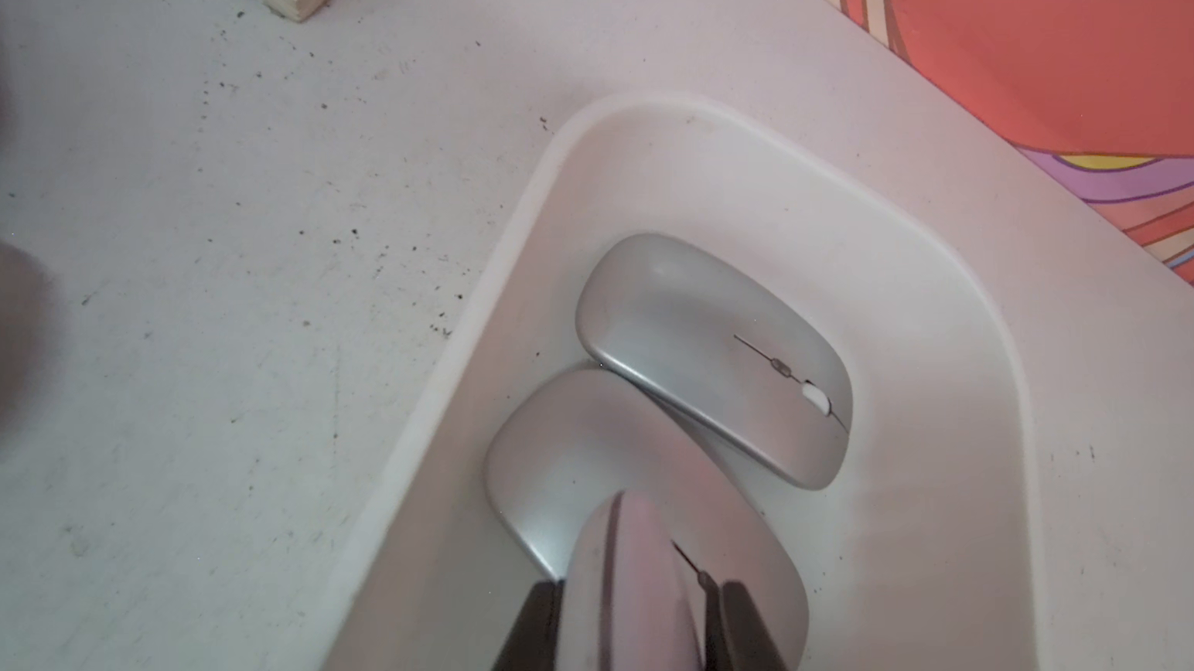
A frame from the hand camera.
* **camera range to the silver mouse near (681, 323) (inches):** 7.4
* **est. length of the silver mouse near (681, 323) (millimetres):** 113
